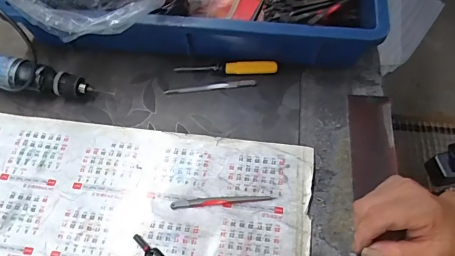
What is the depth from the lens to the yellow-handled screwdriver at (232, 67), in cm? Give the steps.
Edge pixels: (175, 68), (278, 67)
Physical size across the view ≈ 12.4 cm
Size in pixels = √((278 − 175)² + (68 − 67)²) = 103 px
Focal length ≈ 370 px
Depth = focal length × physical size ÷ size in pixels = 370 × 12.4 ÷ 103 = 44.5 cm
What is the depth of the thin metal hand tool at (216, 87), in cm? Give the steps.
Edge pixels: (164, 91), (256, 82)
Physical size across the view ≈ 11.2 cm
Size in pixels = √((256 − 164)² + (91 − 82)²) = 92 px
Depth = focal length × physical size ÷ size in pixels = 370 × 11.2 ÷ 92 = 45.0 cm
